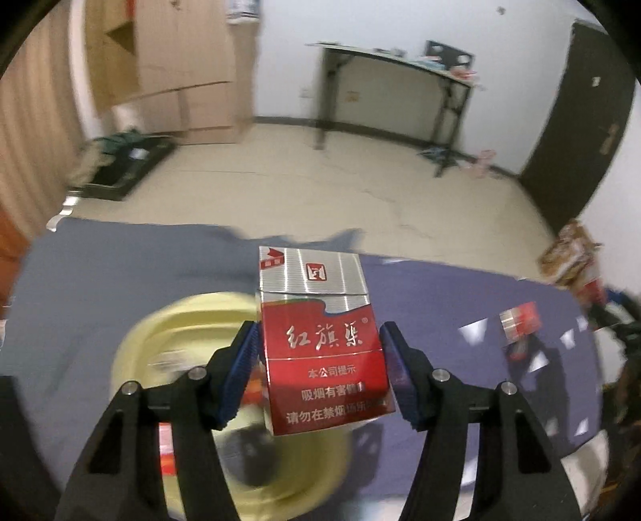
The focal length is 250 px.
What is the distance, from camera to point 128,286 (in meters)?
0.304

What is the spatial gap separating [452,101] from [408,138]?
0.502 metres

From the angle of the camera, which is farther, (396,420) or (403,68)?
(403,68)

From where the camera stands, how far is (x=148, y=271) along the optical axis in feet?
1.054

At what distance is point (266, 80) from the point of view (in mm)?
1412

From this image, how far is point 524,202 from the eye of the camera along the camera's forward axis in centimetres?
144.8

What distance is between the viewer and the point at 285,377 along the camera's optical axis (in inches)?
3.58

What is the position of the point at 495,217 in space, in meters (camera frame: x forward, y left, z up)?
(1.262, -1.154, 0.297)

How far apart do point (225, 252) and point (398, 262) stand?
0.865 ft

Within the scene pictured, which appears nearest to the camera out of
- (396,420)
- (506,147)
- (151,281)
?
(396,420)

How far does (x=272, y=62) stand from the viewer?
1.292 meters

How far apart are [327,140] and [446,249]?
1072 millimetres

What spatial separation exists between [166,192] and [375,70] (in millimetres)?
1568

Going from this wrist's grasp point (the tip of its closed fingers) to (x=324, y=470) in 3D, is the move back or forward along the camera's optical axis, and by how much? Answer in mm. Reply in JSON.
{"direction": "forward", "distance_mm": 55}

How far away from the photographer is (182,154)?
1.386m

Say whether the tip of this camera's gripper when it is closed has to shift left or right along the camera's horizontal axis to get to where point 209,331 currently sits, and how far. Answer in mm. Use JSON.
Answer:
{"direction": "left", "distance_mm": 126}

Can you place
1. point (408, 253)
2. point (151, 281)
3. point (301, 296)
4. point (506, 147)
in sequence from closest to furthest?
point (301, 296), point (151, 281), point (408, 253), point (506, 147)

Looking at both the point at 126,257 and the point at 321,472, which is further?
the point at 126,257

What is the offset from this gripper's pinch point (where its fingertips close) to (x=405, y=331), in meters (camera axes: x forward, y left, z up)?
(0.178, -0.120, -0.057)

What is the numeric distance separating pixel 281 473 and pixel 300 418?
0.641ft

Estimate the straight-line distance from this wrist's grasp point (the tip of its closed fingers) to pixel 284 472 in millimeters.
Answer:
199

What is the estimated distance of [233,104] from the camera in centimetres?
124.4

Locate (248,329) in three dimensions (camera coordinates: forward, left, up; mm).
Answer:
(104, 30, -29)

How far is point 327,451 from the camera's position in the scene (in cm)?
19.7

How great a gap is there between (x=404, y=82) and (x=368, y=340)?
6.143 ft

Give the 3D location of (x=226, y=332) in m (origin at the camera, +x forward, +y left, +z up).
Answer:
(0.268, 0.106, -0.081)
